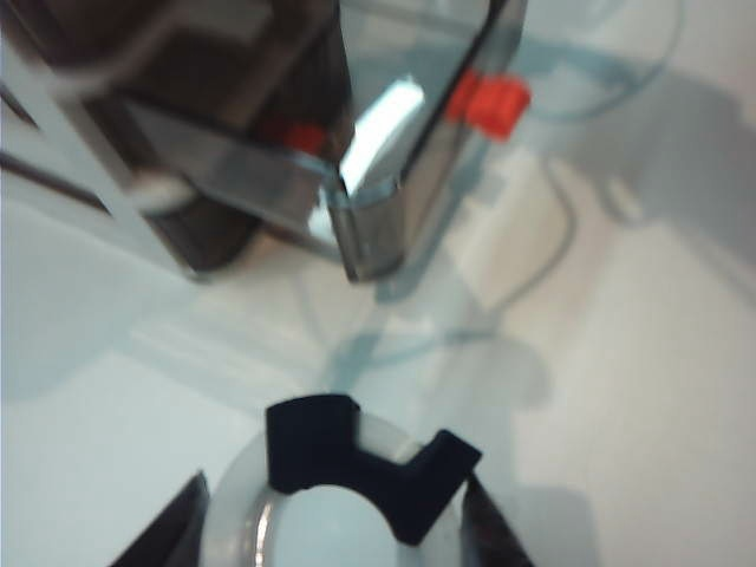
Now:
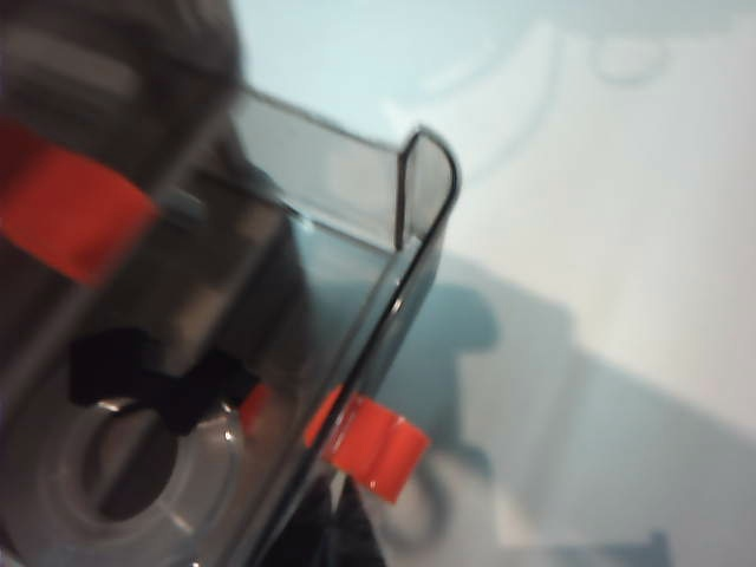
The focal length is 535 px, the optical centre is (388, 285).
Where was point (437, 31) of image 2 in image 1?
out of view
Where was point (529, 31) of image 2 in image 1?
out of view
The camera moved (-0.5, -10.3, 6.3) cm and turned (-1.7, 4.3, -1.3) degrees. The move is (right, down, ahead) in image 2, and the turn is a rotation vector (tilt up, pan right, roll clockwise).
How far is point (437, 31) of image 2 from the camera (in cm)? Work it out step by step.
Match in image 1: out of view, so can't triangulate
Depth ≈ 28.6 cm
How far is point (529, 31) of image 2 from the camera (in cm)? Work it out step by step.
Match in image 1: out of view, so can't triangulate
Depth ≈ 28.7 cm
